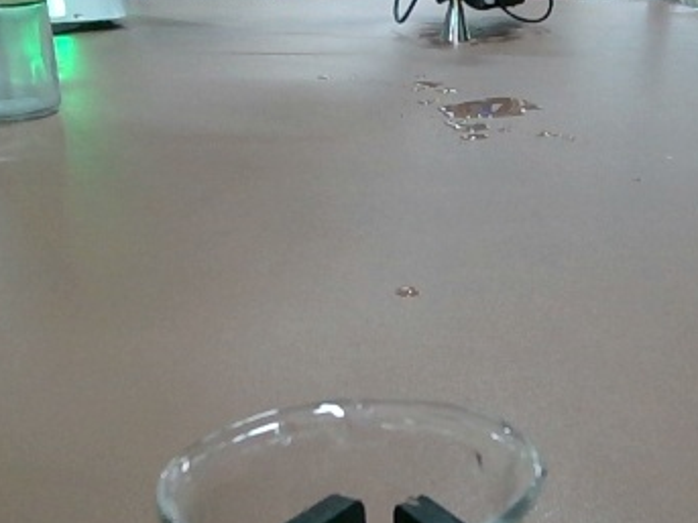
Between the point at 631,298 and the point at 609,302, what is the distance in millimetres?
11

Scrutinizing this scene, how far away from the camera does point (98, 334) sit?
297mm

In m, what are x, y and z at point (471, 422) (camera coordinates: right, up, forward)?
(0.039, -0.051, 0.252)

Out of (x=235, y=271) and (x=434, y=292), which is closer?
(x=434, y=292)

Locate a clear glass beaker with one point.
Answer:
[355, 511]

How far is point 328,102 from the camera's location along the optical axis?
660 mm

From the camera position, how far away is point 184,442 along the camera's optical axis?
0.236m

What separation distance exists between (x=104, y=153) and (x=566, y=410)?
38.0 cm

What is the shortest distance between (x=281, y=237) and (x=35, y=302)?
0.365 feet

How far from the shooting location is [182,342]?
11.43 inches

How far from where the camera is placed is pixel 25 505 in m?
0.214

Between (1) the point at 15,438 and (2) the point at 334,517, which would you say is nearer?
(2) the point at 334,517

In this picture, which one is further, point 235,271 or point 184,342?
point 235,271

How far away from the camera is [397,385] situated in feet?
0.847

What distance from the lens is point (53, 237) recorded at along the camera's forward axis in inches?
15.37

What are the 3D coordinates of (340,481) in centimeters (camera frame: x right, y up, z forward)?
(-0.2, -6.2, 22.8)

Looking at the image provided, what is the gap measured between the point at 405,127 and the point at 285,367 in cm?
34.2

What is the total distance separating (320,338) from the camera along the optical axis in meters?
0.289

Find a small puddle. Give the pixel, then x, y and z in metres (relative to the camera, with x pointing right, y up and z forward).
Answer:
(485,108), at (0.112, 0.126, 0.636)
